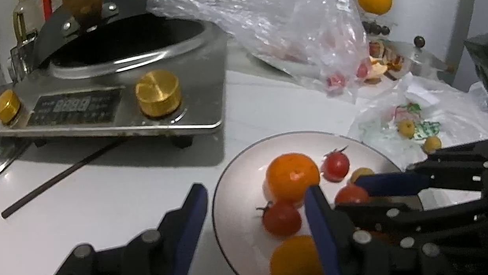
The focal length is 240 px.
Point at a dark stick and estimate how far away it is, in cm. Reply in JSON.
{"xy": [101, 152], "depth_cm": 24.5}
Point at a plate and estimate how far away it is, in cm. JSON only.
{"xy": [247, 246], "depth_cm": 15.4}
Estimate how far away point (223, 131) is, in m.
0.29
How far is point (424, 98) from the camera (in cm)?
28.9
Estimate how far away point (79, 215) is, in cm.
17.6
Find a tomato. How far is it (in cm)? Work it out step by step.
Location: (334, 168)
Opposite edges: (331, 152), (340, 181)
Span in the image = √((340 - 331)² + (181 - 152)²) = 30 px
Real span ≈ 2.8 cm
Depth = focal length · real span / span in the image = 240 · 2.8 / 30 = 22.4 cm
